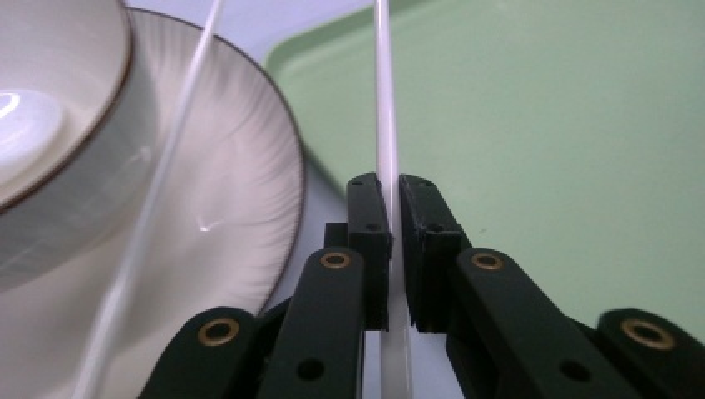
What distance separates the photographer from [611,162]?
201mm

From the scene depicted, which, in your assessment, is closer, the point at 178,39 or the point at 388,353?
the point at 388,353

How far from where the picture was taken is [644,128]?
217 mm

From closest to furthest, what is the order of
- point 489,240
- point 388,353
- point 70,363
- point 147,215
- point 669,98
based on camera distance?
1. point 388,353
2. point 70,363
3. point 147,215
4. point 489,240
5. point 669,98

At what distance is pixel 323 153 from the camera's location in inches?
6.95

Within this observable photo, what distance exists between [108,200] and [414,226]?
0.285ft

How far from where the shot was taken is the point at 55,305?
13.3cm

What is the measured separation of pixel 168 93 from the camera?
167 mm

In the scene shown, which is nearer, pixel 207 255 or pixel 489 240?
pixel 207 255

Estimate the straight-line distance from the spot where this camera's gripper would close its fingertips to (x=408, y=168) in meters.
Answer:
0.073

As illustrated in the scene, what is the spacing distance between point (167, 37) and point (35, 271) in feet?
0.375

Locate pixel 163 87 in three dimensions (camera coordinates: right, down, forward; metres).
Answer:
(-0.088, -0.052, 0.167)

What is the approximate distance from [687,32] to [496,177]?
22.8 cm

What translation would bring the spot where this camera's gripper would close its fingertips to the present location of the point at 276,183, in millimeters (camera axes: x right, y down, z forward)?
(-41, -9, 36)

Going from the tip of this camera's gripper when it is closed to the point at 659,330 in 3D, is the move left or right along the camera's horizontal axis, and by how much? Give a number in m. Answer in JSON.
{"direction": "right", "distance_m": 0.039}

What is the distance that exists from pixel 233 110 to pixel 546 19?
22.9 cm

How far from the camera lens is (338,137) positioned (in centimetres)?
18.2

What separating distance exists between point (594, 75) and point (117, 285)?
289 mm

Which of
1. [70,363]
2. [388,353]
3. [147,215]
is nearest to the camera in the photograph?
[388,353]

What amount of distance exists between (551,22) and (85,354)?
32.1 centimetres

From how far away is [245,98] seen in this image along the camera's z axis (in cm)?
16.3

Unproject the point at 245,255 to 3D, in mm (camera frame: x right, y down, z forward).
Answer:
(-42, 22, 141)

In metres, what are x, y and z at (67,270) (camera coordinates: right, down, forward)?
(-0.110, 0.027, 0.138)

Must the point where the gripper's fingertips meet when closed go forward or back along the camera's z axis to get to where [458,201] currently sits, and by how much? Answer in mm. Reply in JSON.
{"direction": "forward", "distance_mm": 64}

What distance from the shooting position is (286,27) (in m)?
0.217

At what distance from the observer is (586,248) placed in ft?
0.574

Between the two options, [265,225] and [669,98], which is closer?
[265,225]
